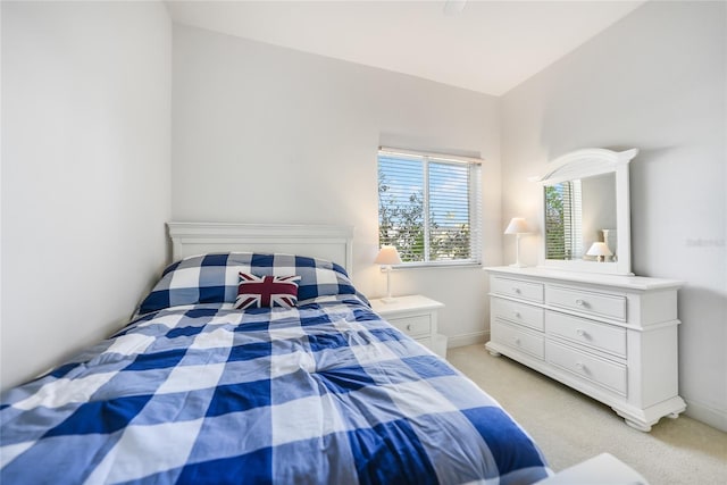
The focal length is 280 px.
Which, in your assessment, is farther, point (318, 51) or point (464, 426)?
point (318, 51)

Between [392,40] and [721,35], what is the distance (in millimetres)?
1963

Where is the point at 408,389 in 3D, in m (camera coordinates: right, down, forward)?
(0.11, 0.37, 0.71)

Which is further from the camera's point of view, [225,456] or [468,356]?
[468,356]

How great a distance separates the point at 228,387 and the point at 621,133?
111 inches

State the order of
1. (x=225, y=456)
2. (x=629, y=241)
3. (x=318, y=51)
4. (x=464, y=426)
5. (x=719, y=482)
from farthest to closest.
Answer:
(x=318, y=51) → (x=629, y=241) → (x=719, y=482) → (x=464, y=426) → (x=225, y=456)

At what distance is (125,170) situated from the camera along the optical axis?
1455 millimetres

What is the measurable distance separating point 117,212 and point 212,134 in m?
1.01

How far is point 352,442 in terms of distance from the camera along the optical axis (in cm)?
52

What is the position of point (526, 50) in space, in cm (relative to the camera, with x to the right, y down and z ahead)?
(137, -162, 233)

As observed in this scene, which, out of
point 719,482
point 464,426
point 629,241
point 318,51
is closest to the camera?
point 464,426

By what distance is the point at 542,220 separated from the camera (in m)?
2.53

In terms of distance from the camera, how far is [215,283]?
5.50 feet

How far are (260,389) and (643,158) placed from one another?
105 inches

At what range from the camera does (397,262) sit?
7.29 ft

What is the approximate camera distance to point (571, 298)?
190cm

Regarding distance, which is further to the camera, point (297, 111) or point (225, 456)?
point (297, 111)

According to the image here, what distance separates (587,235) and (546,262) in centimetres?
40

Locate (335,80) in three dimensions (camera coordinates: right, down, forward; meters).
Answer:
(-0.25, -1.44, 2.44)

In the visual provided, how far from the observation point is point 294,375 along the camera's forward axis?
790mm

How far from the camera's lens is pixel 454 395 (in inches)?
26.8

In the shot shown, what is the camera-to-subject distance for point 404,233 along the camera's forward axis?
2.70m

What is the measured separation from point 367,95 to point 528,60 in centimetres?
146
